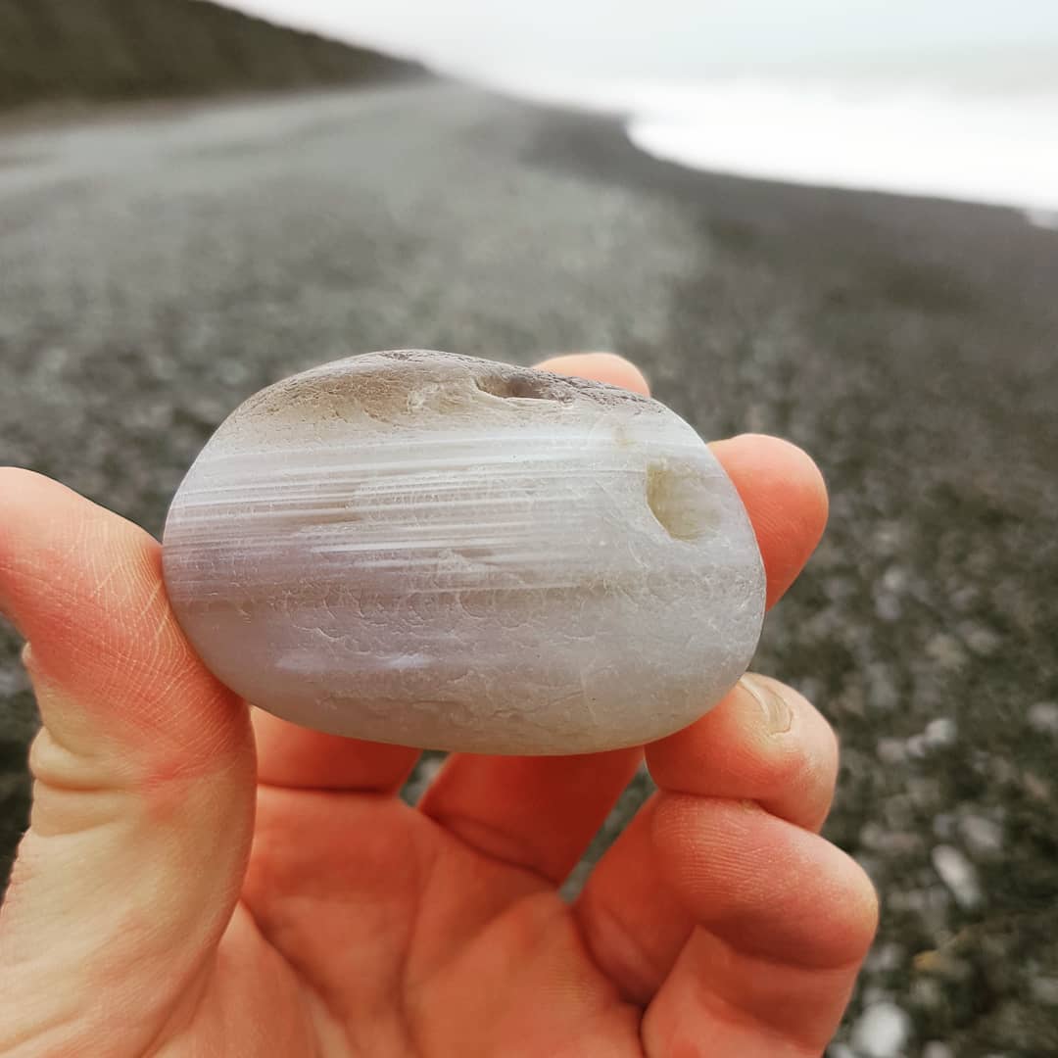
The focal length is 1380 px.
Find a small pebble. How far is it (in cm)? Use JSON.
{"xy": [957, 876], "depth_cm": 61.9}
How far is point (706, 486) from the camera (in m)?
0.43
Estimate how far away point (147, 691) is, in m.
0.40
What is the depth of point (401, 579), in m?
0.40
